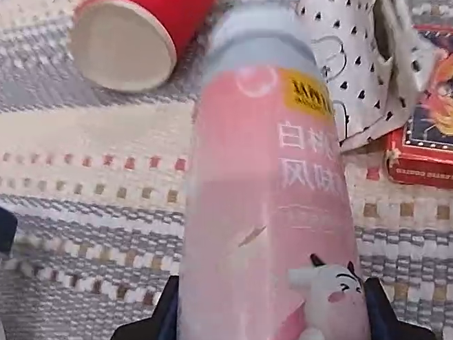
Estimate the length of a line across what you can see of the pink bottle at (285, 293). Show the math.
Real span ~ 4.3 cm
Edge pixels: (179, 291), (362, 295)
Span in the image = sqrt((362 - 179)**2 + (295 - 291)**2) = 183 px
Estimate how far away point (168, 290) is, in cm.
10.7
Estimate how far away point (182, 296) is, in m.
0.100
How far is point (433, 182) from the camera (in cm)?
13.5
